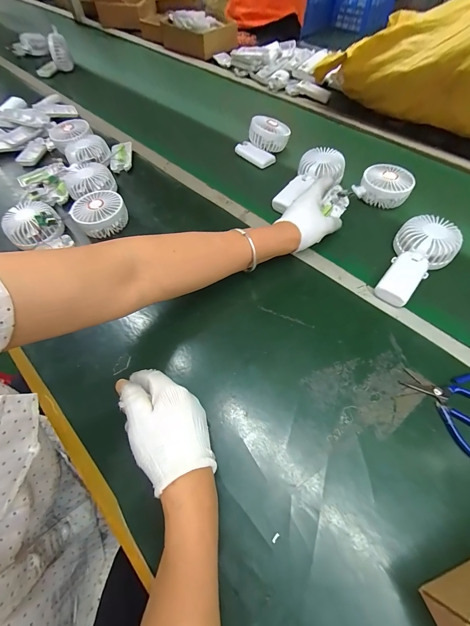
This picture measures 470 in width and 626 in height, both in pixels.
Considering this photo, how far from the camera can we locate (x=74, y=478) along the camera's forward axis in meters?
0.396

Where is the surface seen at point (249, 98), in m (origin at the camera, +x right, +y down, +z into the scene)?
(0.045, -0.664, 0.871)

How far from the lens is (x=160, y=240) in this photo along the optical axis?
0.340 meters

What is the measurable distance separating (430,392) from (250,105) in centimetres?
93.6

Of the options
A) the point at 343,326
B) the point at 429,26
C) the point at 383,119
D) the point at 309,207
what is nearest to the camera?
the point at 343,326

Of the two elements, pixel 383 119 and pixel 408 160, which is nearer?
pixel 408 160

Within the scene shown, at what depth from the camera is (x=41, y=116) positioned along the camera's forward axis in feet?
2.214

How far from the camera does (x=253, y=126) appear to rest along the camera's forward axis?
59.2 cm

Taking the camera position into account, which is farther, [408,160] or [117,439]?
[408,160]

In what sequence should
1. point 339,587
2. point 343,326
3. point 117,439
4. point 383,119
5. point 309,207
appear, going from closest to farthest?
point 339,587 → point 117,439 → point 343,326 → point 309,207 → point 383,119

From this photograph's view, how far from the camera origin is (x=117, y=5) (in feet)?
3.307

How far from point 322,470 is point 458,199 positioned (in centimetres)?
55.2

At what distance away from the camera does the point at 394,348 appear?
360 mm

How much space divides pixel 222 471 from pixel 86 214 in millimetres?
446

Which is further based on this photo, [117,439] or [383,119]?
[383,119]

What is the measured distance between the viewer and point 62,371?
383 mm

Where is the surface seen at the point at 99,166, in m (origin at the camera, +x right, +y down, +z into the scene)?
(-0.264, -0.285, 0.547)

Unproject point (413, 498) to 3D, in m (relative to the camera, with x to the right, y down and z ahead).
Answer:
(0.180, 0.187, 0.283)

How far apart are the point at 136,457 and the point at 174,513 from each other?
0.055 meters

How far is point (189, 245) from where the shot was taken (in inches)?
13.71

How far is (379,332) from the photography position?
372 millimetres

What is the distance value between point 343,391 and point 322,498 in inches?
4.56

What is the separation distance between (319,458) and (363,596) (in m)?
0.110
